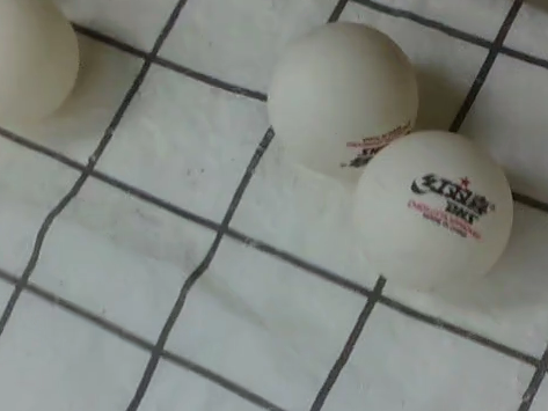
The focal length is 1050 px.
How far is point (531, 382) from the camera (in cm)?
26.7
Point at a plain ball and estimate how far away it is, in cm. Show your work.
Position in the image: (345, 95)
Endpoints: (282, 145), (398, 45)
Size in the image = √((398 − 282)² + (145 − 45)²) = 153 px
True size ≈ 3.9 cm
Depth = focal length × true size / size in the image = 1050 × 3.9 / 153 = 26.8 cm
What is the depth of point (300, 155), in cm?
27.7
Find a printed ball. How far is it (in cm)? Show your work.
Position in the image: (433, 196)
Endpoints: (355, 223), (511, 194)
Size in the image = √((511 − 355)² + (223 − 194)²) = 159 px
True size ≈ 3.8 cm
Depth = focal length × true size / size in the image = 1050 × 3.8 / 159 = 25.1 cm
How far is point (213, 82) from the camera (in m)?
0.31
